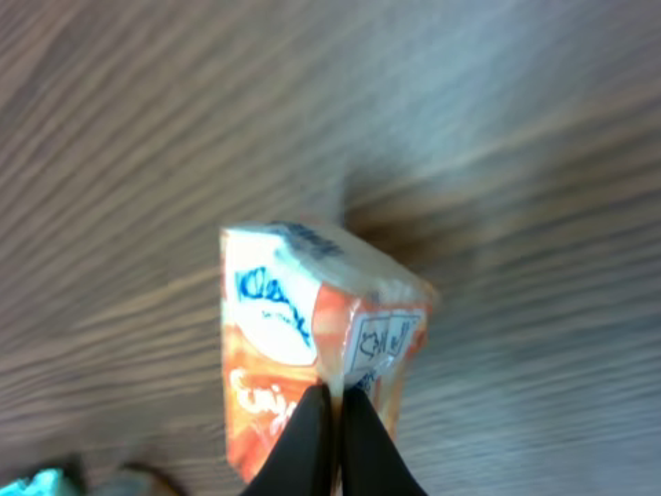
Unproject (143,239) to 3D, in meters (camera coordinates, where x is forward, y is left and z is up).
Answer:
(0.209, 0.086, 0.004)

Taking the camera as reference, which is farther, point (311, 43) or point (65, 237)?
point (65, 237)

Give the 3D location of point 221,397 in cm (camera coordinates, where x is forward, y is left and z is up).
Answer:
(21.8, 5.3, -7.3)

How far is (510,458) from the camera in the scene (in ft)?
0.564

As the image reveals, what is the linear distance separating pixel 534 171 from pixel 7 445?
0.358 meters

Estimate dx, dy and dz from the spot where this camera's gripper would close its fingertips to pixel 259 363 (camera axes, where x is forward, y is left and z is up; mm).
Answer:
(19, 20, 5)

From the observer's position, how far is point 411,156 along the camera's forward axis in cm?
15.5

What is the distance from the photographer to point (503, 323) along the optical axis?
159mm

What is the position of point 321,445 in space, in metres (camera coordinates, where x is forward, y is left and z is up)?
(0.069, 0.001, -0.031)

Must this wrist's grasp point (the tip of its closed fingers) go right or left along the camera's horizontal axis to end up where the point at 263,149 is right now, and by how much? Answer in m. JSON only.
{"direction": "left", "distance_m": 0.028}

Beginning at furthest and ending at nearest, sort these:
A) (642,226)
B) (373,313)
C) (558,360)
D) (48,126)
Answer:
(48,126)
(558,360)
(642,226)
(373,313)

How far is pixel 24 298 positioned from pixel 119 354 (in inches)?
2.68

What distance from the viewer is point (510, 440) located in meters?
0.170

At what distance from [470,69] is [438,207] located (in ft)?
0.150

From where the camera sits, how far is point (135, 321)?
0.739 ft

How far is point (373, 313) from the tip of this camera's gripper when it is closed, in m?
0.022

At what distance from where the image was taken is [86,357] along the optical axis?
9.71 inches

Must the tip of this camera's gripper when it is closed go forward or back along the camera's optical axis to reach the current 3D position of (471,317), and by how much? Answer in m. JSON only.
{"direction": "forward", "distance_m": 0.068}

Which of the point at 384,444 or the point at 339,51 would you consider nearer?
the point at 384,444

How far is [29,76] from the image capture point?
20.7 centimetres

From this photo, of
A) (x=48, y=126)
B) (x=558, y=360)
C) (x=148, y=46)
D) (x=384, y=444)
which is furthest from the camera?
(x=48, y=126)

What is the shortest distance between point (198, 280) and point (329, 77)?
10.6 centimetres

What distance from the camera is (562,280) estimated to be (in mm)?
148

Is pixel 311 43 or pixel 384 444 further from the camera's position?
pixel 311 43

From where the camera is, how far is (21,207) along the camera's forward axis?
0.233 meters

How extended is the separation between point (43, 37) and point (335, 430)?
0.214 meters

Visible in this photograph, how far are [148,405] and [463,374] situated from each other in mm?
167
